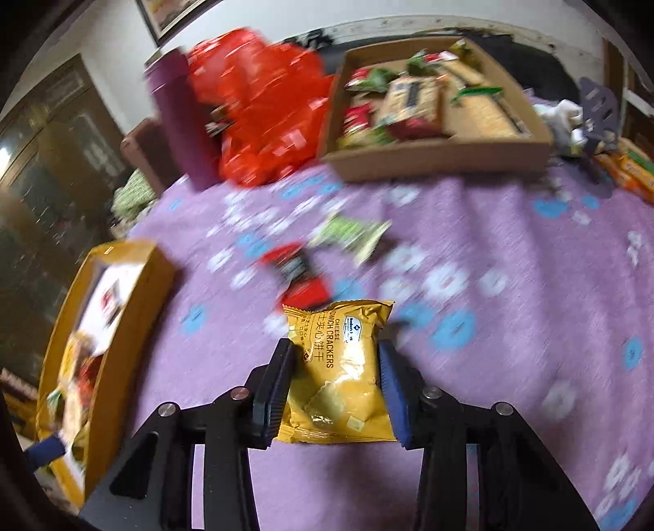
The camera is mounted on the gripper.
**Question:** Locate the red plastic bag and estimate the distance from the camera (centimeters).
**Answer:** (261, 106), 22.1cm

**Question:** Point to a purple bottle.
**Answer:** (175, 118)

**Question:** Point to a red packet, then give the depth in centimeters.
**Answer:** (298, 277), 16.8cm

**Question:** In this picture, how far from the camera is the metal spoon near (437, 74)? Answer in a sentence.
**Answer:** No metal spoon in view, so I can't say.

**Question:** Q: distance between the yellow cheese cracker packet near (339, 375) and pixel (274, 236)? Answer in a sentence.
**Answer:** They're about 14.3cm apart.

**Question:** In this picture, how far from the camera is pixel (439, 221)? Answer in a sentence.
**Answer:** The depth is 17.1cm.

